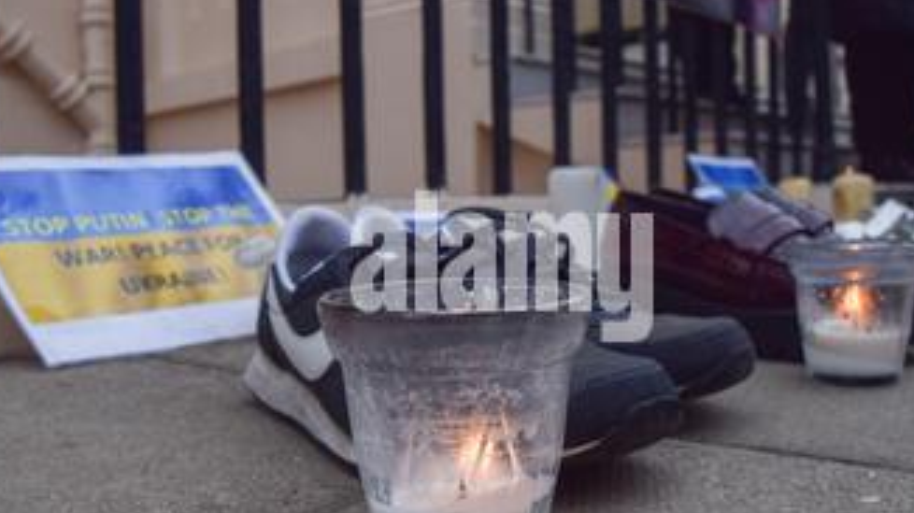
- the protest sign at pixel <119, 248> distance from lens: 109.2 centimetres.
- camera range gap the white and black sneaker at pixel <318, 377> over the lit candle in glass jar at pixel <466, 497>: 16.4 centimetres.
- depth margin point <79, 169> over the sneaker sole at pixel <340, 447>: 35.4 centimetres.
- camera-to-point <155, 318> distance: 109.6 centimetres.
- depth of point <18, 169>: 106.6 centimetres.
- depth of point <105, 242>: 108.4 centimetres.
